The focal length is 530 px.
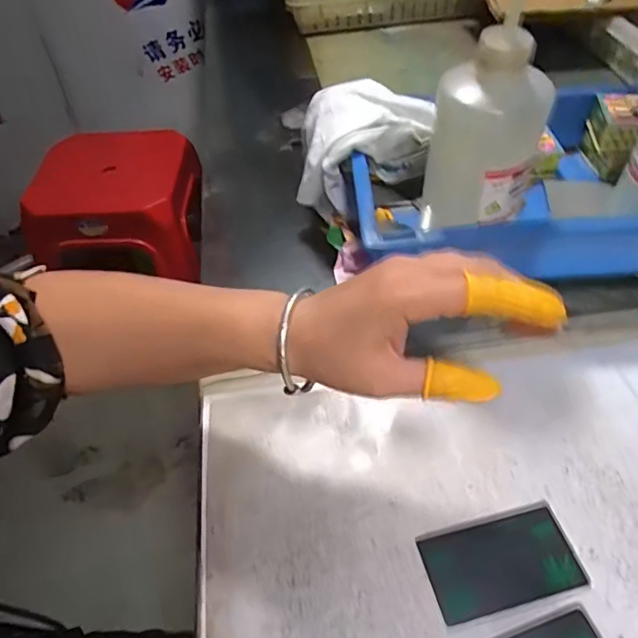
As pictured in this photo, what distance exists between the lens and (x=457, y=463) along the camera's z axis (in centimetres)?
34.7

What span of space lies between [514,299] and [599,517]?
175 mm

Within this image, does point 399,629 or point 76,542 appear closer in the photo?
point 399,629

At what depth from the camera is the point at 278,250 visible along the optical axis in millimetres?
525

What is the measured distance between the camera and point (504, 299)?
0.237 m

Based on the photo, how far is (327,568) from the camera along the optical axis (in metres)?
0.307

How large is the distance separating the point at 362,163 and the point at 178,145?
875 mm

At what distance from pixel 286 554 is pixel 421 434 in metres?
0.118

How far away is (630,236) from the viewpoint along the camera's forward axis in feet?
1.250

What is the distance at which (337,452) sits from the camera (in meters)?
0.358

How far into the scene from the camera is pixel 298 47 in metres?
1.189

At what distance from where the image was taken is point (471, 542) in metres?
0.317

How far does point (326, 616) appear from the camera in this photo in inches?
11.47

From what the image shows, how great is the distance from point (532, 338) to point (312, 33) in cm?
66.0

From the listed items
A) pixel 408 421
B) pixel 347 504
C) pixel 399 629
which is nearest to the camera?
pixel 399 629

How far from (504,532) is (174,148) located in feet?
3.615

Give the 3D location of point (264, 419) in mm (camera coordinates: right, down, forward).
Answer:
(-38, 71, 373)

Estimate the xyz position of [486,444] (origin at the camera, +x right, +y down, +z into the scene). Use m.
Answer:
(0.111, 0.084, 0.354)

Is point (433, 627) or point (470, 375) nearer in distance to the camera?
point (470, 375)

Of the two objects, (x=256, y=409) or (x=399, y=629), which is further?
(x=256, y=409)

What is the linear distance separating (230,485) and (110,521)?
974 mm

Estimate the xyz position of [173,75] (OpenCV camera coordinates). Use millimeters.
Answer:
(-393, -660, 1421)

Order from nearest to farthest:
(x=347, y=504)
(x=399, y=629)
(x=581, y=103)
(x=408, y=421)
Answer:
(x=399, y=629) → (x=347, y=504) → (x=408, y=421) → (x=581, y=103)
